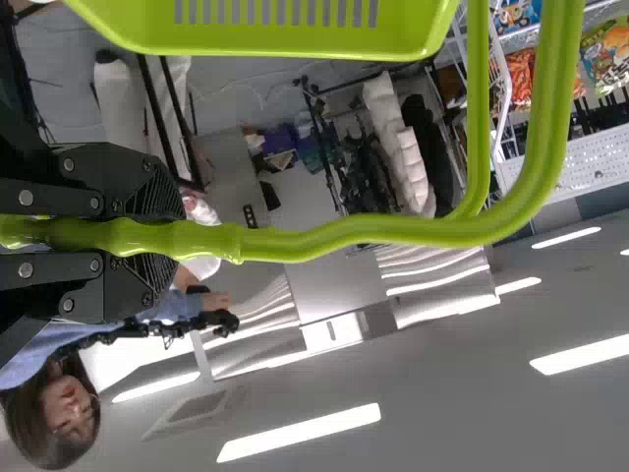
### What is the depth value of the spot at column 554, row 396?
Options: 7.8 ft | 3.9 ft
7.8 ft

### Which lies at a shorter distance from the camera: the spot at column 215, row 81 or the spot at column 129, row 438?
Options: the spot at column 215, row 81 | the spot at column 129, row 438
the spot at column 215, row 81

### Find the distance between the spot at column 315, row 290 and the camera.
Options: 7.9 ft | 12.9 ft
12.9 ft

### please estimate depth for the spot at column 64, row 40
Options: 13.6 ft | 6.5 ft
6.5 ft

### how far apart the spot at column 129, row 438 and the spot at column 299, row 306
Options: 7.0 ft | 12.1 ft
7.0 ft

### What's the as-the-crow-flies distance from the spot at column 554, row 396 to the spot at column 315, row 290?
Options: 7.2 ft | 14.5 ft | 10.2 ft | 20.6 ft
7.2 ft

